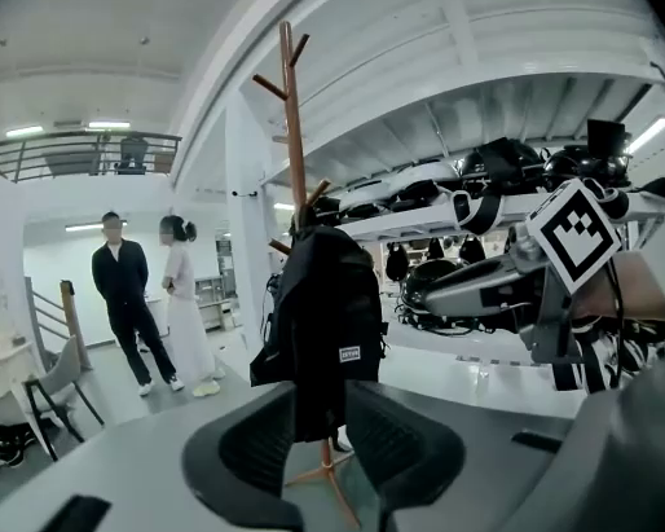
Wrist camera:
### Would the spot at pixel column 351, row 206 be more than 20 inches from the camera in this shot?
yep

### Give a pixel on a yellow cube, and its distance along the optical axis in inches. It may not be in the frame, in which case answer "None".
None

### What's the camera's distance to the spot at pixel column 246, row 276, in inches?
about 43.5 inches

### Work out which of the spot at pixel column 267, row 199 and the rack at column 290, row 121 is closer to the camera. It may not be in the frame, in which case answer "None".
the rack at column 290, row 121

